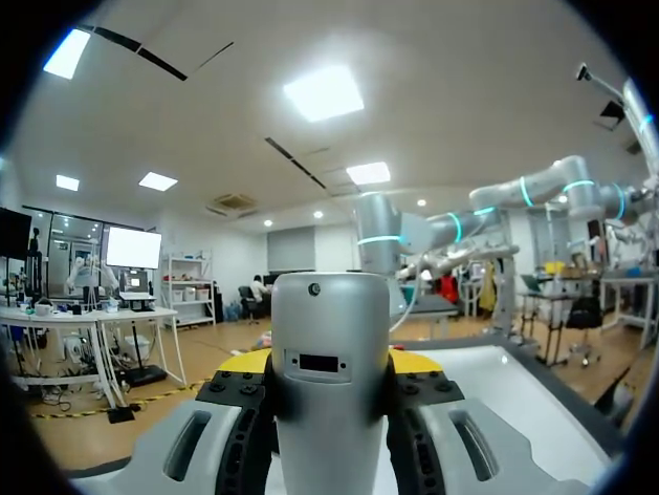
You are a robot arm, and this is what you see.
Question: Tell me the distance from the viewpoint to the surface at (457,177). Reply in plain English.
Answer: That's 10.8 ft.

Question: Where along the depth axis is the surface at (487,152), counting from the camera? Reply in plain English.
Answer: It's 7.9 ft away.

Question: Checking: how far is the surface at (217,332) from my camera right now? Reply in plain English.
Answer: It's roughly 11.7 ft from the lens.

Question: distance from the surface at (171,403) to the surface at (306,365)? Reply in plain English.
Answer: Straight line: 6.7 ft.

